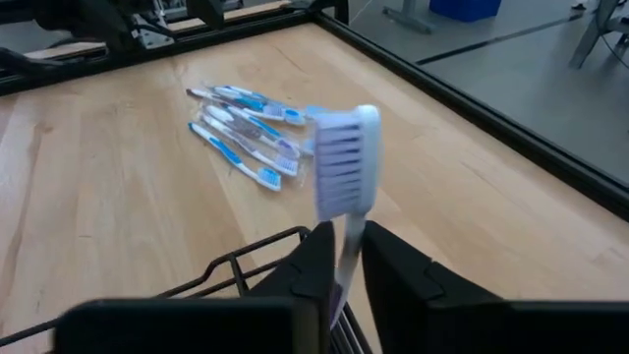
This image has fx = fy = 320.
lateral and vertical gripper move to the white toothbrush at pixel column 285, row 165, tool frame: left 4 cm; down 5 cm
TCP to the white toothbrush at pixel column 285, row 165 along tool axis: 22 cm
